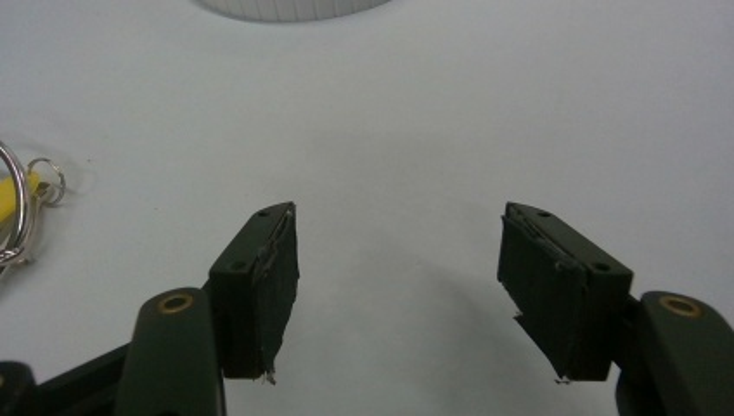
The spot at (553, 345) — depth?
approx. 75 millimetres
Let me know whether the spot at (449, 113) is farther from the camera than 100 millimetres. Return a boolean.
true
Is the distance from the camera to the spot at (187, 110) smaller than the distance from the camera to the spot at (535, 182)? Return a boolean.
false
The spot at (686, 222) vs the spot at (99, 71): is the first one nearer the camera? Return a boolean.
true
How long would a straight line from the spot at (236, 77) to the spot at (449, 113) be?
approx. 102 millimetres
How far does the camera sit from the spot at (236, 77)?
approx. 180 millimetres
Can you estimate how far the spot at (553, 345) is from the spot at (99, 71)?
approx. 225 millimetres
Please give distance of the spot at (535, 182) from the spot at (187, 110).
approx. 152 millimetres
